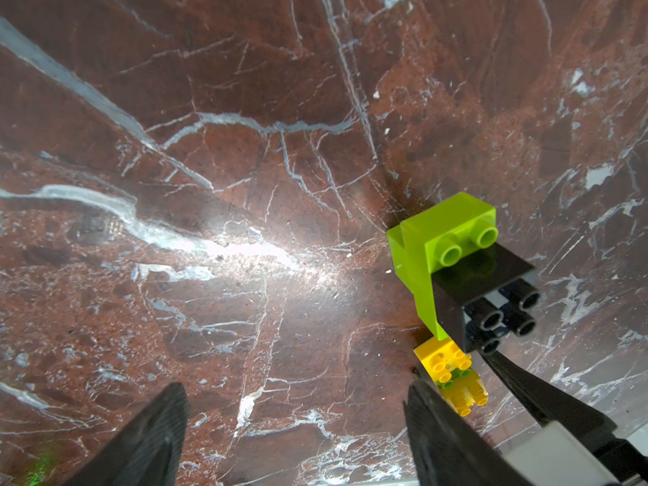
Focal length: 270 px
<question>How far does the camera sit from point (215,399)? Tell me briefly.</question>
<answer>Point (215,399) lies at roughly 6.9 inches from the camera.</answer>
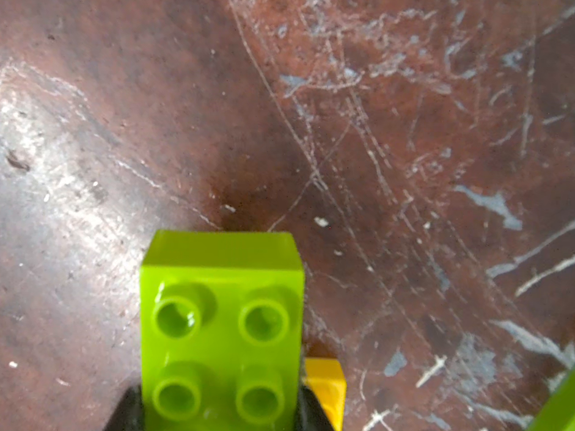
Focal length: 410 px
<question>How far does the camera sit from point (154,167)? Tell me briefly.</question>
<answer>Point (154,167) lies at roughly 4.4 inches from the camera.</answer>
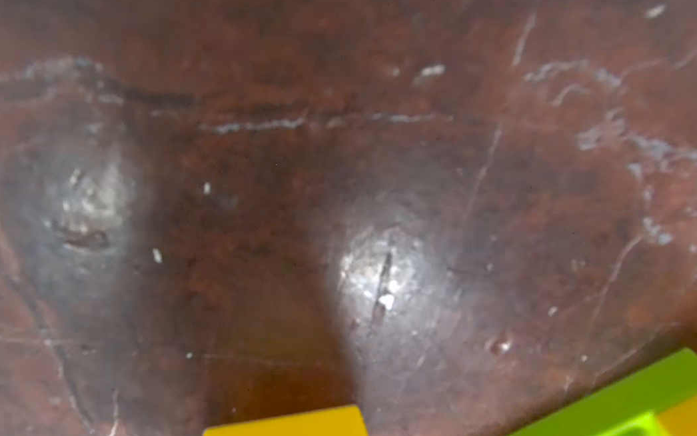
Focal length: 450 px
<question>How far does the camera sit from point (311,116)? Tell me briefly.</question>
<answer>Point (311,116) lies at roughly 2.8 inches from the camera.</answer>
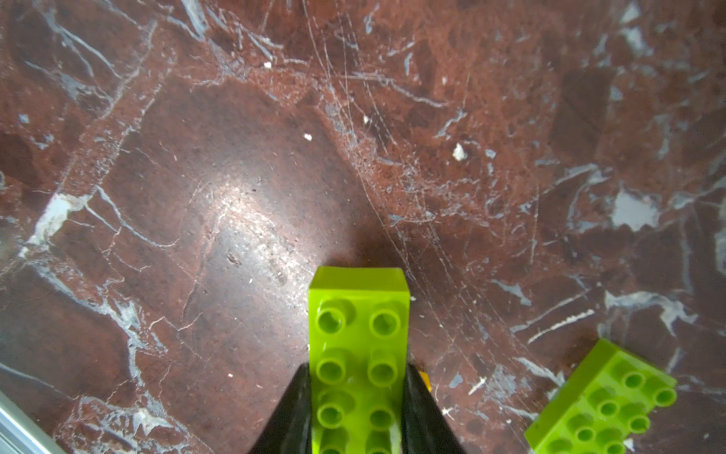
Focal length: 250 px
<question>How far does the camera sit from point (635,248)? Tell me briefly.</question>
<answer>Point (635,248) lies at roughly 4.4 inches from the camera.</answer>
